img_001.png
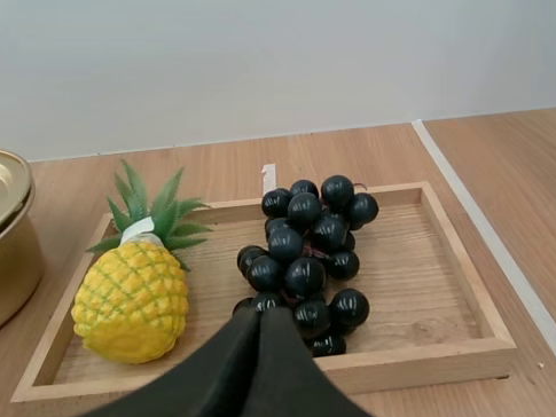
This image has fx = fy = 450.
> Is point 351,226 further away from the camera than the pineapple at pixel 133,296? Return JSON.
{"answer": true}
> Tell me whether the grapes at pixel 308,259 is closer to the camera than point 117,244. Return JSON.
{"answer": true}
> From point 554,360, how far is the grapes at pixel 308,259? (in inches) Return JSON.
{"answer_in": 5.8}
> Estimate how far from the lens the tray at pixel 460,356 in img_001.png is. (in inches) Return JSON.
{"answer_in": 8.7}
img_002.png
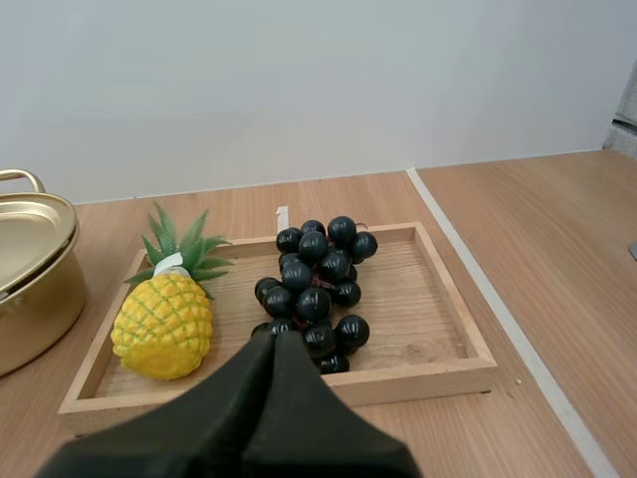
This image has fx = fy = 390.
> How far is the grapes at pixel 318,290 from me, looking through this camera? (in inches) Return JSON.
{"answer_in": 9.5}
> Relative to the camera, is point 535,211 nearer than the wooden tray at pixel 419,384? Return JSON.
{"answer": false}
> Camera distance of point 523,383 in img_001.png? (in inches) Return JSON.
{"answer_in": 8.9}
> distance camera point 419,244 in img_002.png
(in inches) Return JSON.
{"answer_in": 13.4}
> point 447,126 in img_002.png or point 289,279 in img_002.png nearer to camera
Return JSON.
{"answer": "point 289,279 in img_002.png"}
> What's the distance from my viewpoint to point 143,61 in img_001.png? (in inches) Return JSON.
{"answer_in": 17.3}
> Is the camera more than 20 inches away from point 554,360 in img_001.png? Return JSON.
{"answer": false}
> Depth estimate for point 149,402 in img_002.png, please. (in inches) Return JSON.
{"answer_in": 8.8}
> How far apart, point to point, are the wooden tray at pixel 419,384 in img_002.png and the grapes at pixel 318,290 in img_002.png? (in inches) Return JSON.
{"answer_in": 3.3}
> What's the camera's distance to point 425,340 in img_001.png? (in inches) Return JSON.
{"answer_in": 9.8}
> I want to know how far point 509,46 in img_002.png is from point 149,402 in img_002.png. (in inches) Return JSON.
{"answer_in": 18.8}
